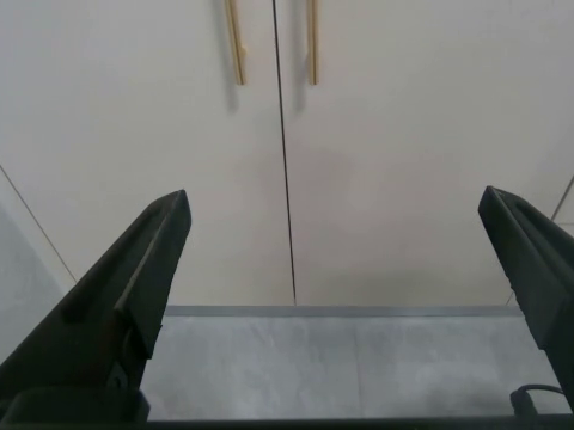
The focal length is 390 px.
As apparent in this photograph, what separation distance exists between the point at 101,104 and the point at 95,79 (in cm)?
3.1

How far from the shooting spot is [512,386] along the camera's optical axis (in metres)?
0.71

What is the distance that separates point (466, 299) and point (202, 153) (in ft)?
1.75

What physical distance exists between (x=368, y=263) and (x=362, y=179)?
0.581ft

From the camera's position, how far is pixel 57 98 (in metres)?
0.49

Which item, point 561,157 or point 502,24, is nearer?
point 502,24

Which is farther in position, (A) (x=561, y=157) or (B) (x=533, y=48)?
(A) (x=561, y=157)

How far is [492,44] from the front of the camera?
405 millimetres

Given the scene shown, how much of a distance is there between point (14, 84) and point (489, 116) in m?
0.57

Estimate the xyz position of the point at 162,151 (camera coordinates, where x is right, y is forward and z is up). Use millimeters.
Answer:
(-164, 526, 85)

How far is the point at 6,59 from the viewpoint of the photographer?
0.46 metres

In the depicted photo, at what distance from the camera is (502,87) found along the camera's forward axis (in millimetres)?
435

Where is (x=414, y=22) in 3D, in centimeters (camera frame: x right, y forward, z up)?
(13.2, 39.6, 20.0)

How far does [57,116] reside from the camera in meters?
0.50

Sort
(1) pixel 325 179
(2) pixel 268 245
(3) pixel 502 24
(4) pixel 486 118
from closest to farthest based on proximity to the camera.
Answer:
(3) pixel 502 24, (4) pixel 486 118, (1) pixel 325 179, (2) pixel 268 245

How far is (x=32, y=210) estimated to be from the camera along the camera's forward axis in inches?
24.39

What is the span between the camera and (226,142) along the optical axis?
51.0 cm

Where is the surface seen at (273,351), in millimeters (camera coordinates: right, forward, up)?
(-27, 795, -280)

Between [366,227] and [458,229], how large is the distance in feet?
0.47

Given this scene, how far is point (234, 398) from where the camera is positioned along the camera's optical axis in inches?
28.70

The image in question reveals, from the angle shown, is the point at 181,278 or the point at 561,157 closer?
the point at 561,157

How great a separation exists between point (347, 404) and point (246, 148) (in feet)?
1.66

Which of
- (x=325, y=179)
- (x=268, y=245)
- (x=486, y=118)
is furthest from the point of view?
(x=268, y=245)
